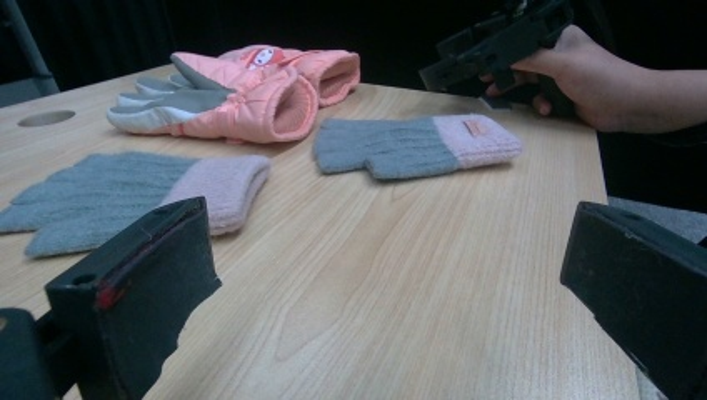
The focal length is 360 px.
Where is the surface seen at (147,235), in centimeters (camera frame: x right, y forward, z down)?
(-4.1, 7.3, 0.7)

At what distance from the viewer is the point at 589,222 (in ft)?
0.270

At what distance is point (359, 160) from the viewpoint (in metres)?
0.275

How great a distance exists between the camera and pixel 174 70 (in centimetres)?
54.1

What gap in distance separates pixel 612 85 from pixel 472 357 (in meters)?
0.287

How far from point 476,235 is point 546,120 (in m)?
0.221

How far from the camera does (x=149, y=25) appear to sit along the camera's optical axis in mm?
961

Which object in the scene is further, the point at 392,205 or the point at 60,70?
the point at 60,70

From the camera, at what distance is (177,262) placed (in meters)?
0.079

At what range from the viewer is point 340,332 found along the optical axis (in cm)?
15.3

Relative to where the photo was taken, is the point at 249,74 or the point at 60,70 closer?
the point at 249,74

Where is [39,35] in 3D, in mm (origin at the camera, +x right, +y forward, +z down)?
(-1055, 1212, -553)

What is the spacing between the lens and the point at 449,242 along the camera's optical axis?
0.202m

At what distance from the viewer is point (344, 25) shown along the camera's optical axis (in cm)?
63.7

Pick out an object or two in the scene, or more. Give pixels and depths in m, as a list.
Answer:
- grey gloves [125,195]: 0.230 m

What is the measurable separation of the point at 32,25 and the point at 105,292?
64.94 inches

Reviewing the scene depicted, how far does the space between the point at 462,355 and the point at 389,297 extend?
0.040 meters

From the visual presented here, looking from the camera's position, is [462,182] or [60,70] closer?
[462,182]
